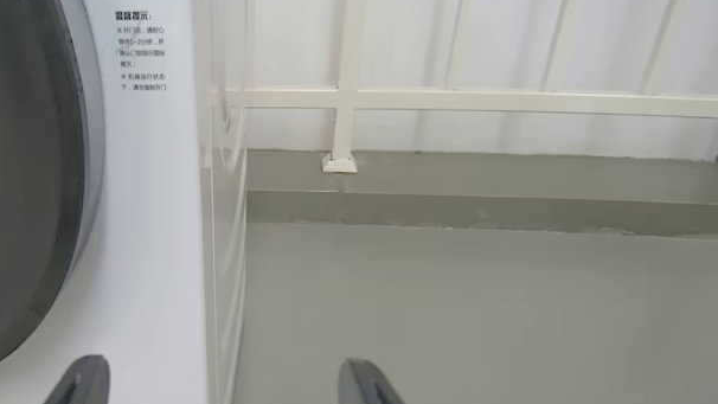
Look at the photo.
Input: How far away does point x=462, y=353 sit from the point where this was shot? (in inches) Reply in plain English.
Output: It's 33.5 inches away.
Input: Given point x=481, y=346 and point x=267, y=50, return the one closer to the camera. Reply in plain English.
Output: Point x=481, y=346 is in front.
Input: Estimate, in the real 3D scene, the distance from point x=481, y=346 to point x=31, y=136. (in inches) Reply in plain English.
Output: Close to 28.1 inches.
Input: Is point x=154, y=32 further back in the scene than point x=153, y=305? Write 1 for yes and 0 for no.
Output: 0
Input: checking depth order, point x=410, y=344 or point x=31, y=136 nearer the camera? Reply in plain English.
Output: That would be point x=31, y=136.
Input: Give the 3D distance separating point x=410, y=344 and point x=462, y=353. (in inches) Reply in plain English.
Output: I get 2.7 inches.
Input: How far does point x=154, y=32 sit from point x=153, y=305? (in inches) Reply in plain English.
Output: Around 7.5 inches.
